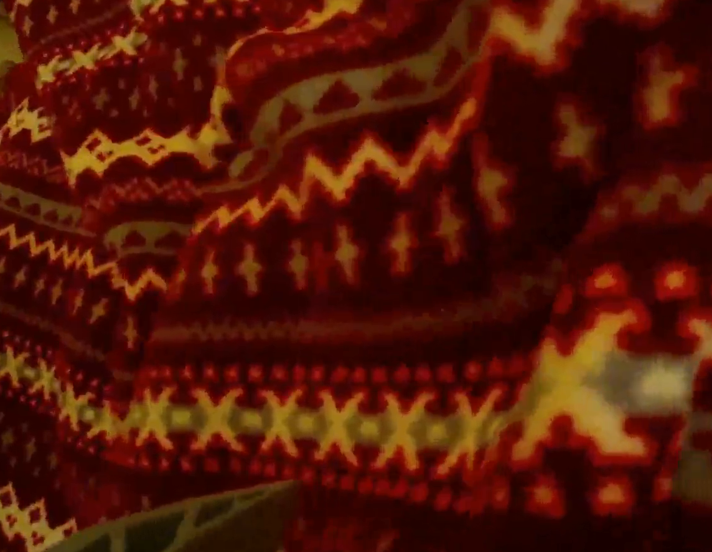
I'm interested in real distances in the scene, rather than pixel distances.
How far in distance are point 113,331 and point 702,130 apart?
27.8 cm

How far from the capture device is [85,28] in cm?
34.5

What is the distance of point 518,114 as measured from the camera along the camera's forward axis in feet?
0.300

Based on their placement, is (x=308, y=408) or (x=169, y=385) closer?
(x=308, y=408)

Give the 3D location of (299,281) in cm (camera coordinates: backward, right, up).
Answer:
(-17.3, -1.6, -0.1)

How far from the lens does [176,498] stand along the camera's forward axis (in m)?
0.187

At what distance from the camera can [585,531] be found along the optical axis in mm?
80

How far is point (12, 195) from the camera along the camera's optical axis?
1.228ft

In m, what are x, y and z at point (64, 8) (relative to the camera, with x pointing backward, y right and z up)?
(-0.356, -0.167, 0.150)

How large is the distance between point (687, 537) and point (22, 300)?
0.355m

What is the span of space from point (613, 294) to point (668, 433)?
0.021 meters

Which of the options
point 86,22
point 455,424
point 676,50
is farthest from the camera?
point 86,22

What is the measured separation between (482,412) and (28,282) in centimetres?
31.1

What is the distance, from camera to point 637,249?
80mm

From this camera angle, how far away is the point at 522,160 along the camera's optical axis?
0.093 meters

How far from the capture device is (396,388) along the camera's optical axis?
140 mm

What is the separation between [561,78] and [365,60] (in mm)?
78

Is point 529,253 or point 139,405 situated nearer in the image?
point 529,253

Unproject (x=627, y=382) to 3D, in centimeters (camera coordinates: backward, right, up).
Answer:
(-7.9, 3.7, -1.5)

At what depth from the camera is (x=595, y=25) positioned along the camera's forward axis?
0.266 ft

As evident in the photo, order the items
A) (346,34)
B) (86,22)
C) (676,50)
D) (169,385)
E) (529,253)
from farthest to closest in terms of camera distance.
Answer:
(86,22)
(169,385)
(346,34)
(529,253)
(676,50)

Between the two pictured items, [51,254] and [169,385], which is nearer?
[169,385]

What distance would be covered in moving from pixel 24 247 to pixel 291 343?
0.254 m
